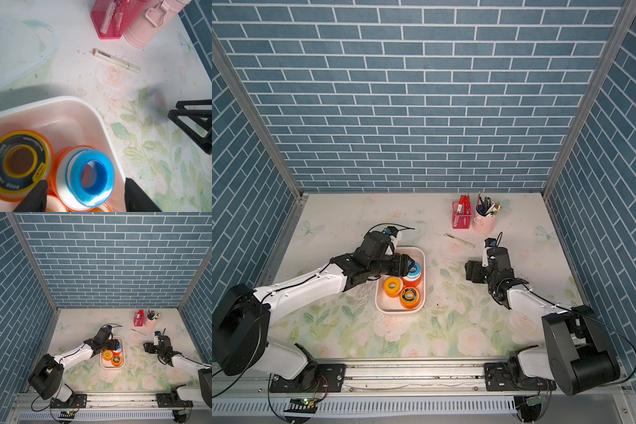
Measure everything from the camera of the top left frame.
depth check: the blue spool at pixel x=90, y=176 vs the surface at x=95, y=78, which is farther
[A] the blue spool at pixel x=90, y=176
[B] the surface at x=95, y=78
[B] the surface at x=95, y=78
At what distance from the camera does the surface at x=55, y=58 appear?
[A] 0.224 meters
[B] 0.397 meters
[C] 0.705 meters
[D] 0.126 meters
[A] 0.224 meters
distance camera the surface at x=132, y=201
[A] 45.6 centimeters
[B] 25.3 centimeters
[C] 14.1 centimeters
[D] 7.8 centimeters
[D] 7.8 centimeters
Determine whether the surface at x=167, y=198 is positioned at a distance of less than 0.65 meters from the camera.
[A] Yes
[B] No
[A] Yes
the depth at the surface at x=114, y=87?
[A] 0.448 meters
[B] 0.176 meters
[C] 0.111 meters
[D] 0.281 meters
[D] 0.281 meters
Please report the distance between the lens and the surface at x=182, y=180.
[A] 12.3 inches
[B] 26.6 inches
[A] 12.3 inches
